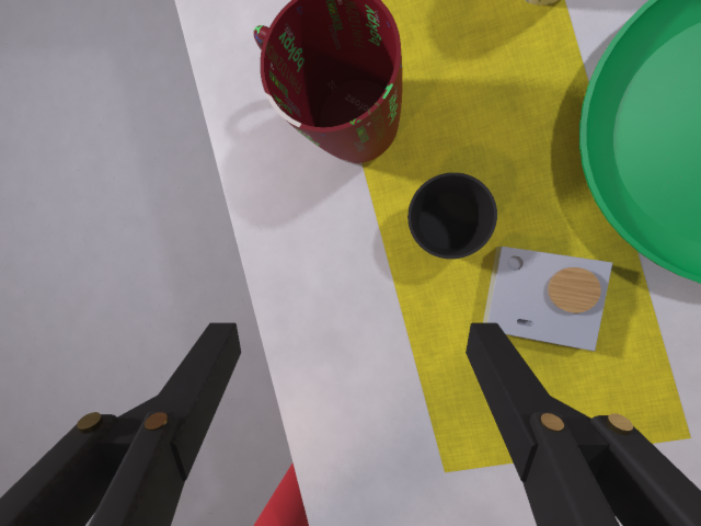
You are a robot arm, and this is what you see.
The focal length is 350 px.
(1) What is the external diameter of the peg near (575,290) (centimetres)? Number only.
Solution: 3.8
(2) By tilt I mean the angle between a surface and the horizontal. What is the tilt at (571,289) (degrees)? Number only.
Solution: 0
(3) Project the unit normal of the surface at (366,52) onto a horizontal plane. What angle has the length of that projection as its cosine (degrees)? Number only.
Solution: 5
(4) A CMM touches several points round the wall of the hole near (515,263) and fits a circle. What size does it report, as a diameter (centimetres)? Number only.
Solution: 1.3
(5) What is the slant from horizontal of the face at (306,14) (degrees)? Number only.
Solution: 89
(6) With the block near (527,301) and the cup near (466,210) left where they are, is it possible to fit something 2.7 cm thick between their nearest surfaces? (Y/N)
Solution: N
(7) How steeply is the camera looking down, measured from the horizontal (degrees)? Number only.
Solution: 78
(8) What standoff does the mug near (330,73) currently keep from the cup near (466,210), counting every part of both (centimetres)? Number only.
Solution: 5.1
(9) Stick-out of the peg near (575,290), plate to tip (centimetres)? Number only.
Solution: 0.6
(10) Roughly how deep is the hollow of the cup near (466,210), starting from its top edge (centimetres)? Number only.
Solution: 4.8
